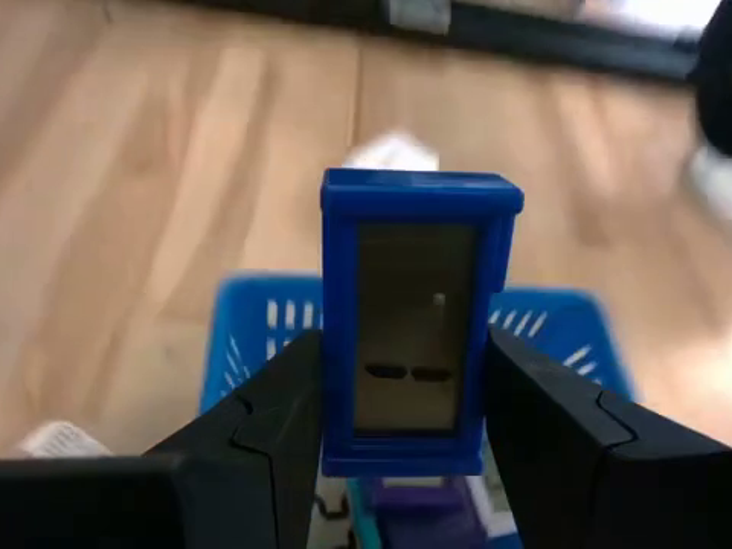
How far is the point at [726, 154] from where the picture was taken? [cm] Format: JSON
Answer:
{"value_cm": 30.2}
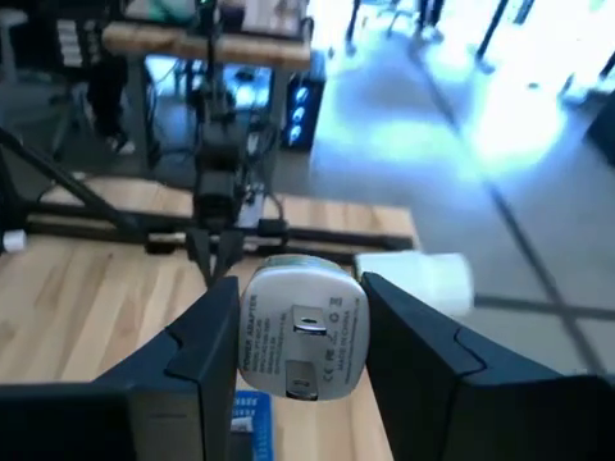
How far is the point at [24, 327] from where the picture was taken? [cm] Format: JSON
Answer:
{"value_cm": 58.0}
